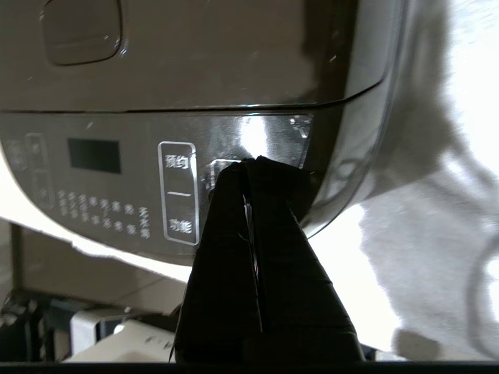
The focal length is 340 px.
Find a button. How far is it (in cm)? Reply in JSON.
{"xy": [178, 169], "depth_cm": 14.3}
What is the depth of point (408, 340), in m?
0.279
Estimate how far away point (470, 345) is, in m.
0.256
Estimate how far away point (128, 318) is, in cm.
47.3
